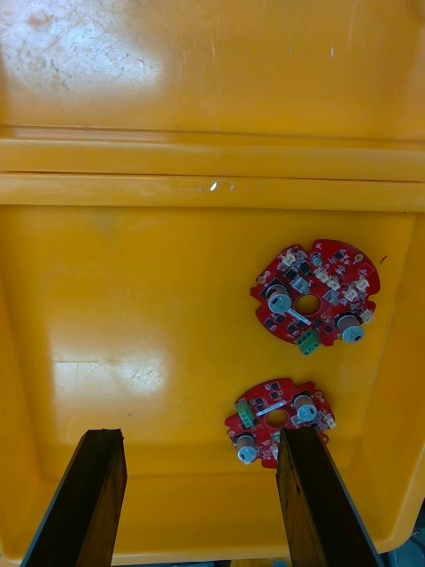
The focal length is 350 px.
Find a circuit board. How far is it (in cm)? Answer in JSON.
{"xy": [254, 408], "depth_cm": 30.0}
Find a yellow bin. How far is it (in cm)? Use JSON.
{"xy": [141, 188], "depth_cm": 16.9}
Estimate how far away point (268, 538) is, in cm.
29.2
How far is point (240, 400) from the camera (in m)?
0.30
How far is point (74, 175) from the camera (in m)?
0.17
